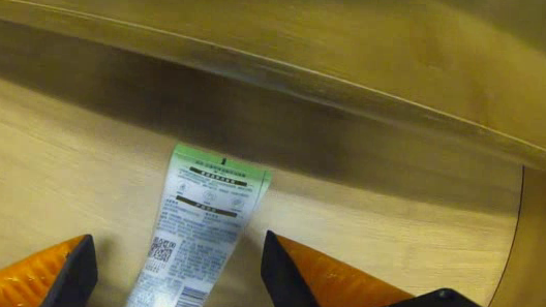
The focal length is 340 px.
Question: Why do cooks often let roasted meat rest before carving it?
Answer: Resting helps the meat hold on to its juices when it is cut.

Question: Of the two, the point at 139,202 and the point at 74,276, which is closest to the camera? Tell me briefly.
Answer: It looks like the point at 74,276 is nearer.

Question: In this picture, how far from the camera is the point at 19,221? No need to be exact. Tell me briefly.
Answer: Roughly 153 millimeters.

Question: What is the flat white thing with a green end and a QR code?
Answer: A printed packet or label.

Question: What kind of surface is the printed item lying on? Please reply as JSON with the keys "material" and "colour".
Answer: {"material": "wood or wood-look", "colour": "light brown"}

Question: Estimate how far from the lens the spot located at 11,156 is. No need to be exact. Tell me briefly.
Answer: It's roughly 162 millimeters from the lens.

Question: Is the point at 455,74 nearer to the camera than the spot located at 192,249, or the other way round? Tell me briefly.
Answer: That would be the point at 455,74.

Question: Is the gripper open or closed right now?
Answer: It's open.

